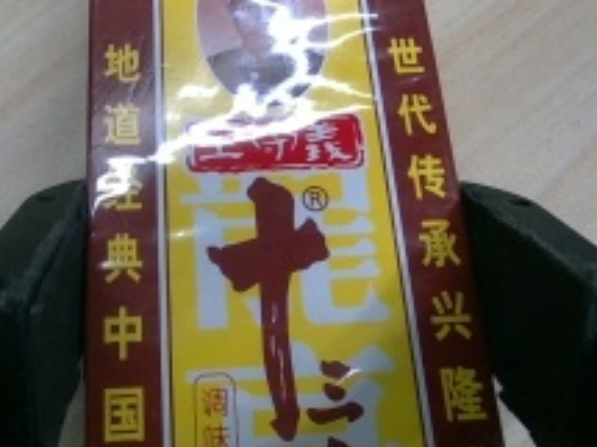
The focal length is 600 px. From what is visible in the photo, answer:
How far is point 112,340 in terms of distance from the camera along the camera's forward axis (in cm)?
7.6

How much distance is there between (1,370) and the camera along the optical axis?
62 mm

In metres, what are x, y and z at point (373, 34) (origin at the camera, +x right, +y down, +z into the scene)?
(0.011, -0.029, 0.092)

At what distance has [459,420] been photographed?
8.1cm

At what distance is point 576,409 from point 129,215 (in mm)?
59

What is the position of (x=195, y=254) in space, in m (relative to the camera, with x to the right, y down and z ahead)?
(-0.014, 0.004, 0.080)

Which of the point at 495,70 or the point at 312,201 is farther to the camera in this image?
the point at 495,70

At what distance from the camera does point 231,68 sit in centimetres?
8.7

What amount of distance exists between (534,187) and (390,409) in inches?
2.72

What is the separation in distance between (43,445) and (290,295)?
35mm

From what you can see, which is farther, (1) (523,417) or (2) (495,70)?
(2) (495,70)

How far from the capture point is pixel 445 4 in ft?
0.452

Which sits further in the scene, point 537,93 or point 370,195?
point 537,93

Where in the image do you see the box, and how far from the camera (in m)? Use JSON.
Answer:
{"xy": [273, 229], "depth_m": 0.083}

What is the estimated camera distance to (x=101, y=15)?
8.6cm

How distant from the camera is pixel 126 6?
3.41 inches

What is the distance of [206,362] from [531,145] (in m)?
0.088

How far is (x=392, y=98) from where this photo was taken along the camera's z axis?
90mm
